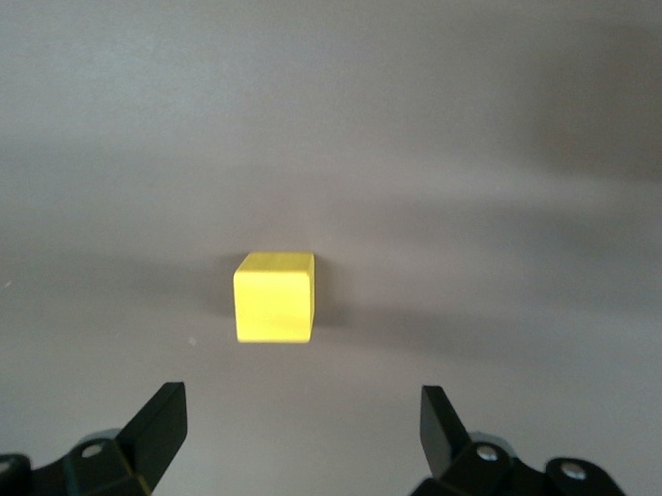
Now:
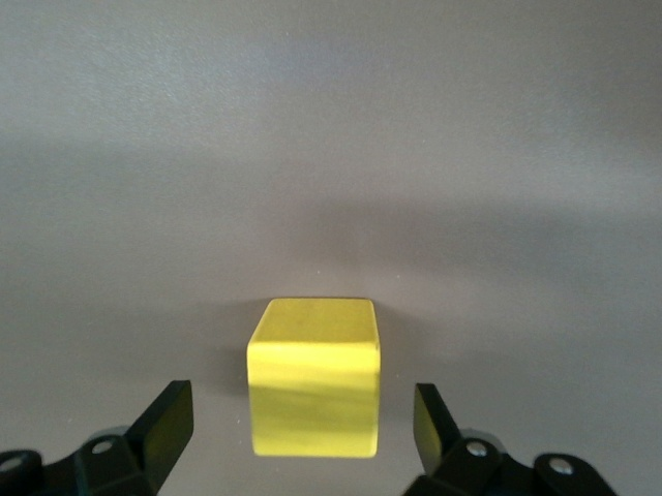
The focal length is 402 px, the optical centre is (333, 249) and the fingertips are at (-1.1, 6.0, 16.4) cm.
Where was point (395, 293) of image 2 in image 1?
[329, 250]
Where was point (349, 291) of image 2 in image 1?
[299, 248]
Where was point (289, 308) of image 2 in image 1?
[259, 257]
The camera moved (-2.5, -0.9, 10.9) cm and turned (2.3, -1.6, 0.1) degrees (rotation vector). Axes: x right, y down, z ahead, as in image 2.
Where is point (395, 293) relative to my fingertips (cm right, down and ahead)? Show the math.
In image 1: (329, 250)
Lens distortion: small
Corrected for the turn = (329, 250) rotated by (-2.3, 1.6, -0.1) degrees = (340, 266)
Disparity in x = 340 - 395 = -55 px
Pixels from centre = 340 - 333 = 7 px
Depth = (focal length * move right - pixels from centre * move ahead) / disparity = (402 * (-2.5) - 7 * 10.9) / (-55) = (-1005 - 76.3) / (-55) = -1081.3 / (-55) = 19.7 cm
Right of the camera = (x - centre x) * depth / focal length = (395 - 333) * 19.7 / 402 = 3.0 cm
Down from the camera = (y - centre y) * depth / focal length = (293 - 249) * 19.7 / 402 = 2.2 cm
From the fingertips = (right, down, depth) - fingertips = (3.0, 2.2, 19.7) - (-1.1, 6.0, 16.4) = (4.1, -3.8, 3.3) cm
Between the fingers? no
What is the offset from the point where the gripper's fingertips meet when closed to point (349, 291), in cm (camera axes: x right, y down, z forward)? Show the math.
In image 1: (299, 248)
Lens distortion: small
Corrected for the turn = (299, 248) rotated by (-2.3, 1.6, -0.1) degrees = (310, 264)
Disparity in x = 310 - 349 = -39 px
Pixels from centre = 310 - 333 = -23 px
Depth = (focal length * move right - pixels from centre * move ahead) / disparity = (402 * (-2.5) - (-23) * 10.9) / (-39) = (-1005 - (-250.7)) / (-39) = -754.3 / (-39) = 19.3 cm
Right of the camera = (x - centre x) * depth / focal length = (349 - 333) * 19.3 / 402 = 0.8 cm
Down from the camera = (y - centre y) * depth / focal length = (291 - 249) * 19.3 / 402 = 2.0 cm
From the fingertips = (right, down, depth) - fingertips = (0.8, 2.0, 19.3) - (-1.1, 6.0, 16.4) = (1.9, -4.0, 2.9) cm
Between the fingers? no
